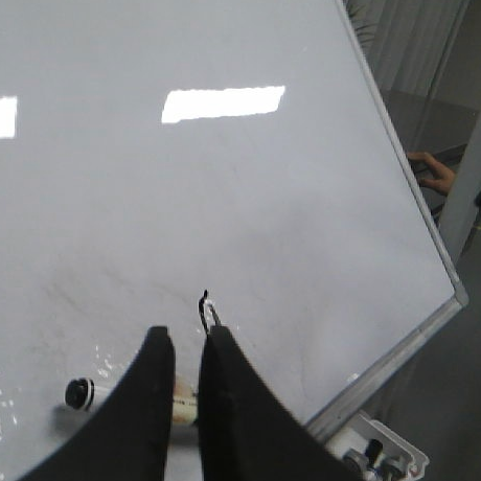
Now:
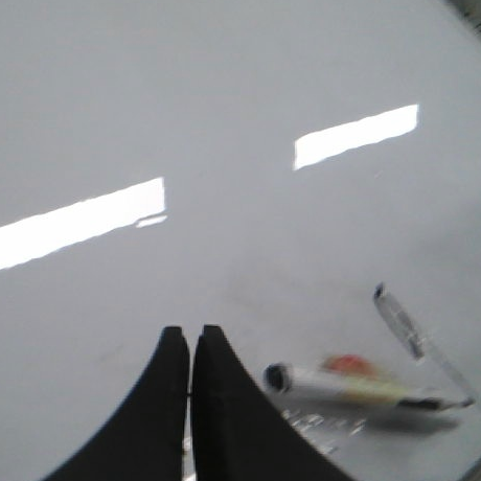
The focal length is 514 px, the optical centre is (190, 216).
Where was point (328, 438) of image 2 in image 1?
hidden
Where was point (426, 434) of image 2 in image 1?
hidden
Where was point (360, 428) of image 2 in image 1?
hidden
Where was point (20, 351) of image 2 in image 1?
out of view
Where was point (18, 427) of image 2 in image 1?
out of view
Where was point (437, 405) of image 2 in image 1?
hidden
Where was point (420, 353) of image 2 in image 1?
hidden
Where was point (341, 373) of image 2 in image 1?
hidden
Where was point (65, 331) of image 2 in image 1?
out of view
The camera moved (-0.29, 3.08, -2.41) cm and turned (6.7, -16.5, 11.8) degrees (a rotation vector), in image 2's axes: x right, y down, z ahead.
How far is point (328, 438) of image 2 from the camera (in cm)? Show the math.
Match in image 1: hidden, so can't triangulate
Depth by eye ≈ 31.2 cm
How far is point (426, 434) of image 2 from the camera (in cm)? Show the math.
Match in image 1: hidden, so can't triangulate
Depth by eye ≈ 32.7 cm
